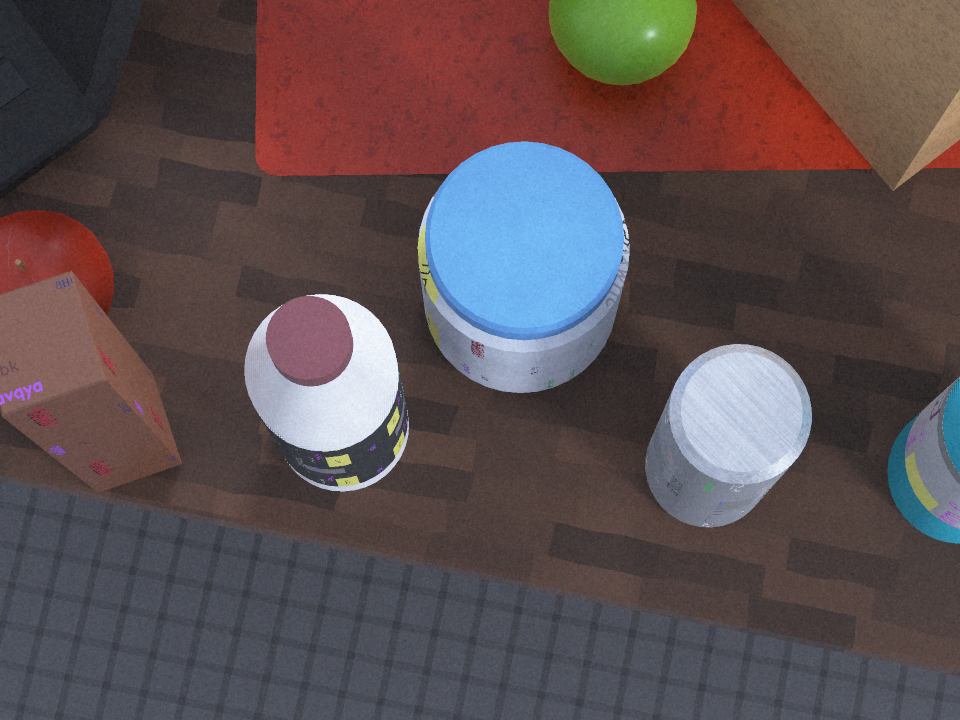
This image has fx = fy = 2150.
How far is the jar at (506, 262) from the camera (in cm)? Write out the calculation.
True size ≈ 8.2 cm
Edge pixels: (418, 241), (621, 291)
Size in the image = √((621 - 418)² + (291 - 241)²) = 209 px
Distance from the camera = focal length × true size / size in the image = 2150 × 8.2 / 209 = 84.4 cm
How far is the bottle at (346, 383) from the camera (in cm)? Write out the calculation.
True size ≈ 5.4 cm
Edge pixels: (265, 424), (396, 359)
Size in the image = √((396 - 265)² + (424 - 359)²) = 146 px
Distance from the camera = focal length × true size / size in the image = 2150 × 5.4 / 146 = 79.5 cm
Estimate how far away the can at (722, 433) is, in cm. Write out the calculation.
True size ≈ 5.1 cm
Edge pixels: (673, 390), (777, 480)
Size in the image = √((777 - 673)² + (480 - 390)²) = 138 px
Distance from the camera = focal length × true size / size in the image = 2150 × 5.1 / 138 = 79.5 cm
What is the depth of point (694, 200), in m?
0.95
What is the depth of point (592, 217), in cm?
83.2
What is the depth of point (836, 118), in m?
0.95
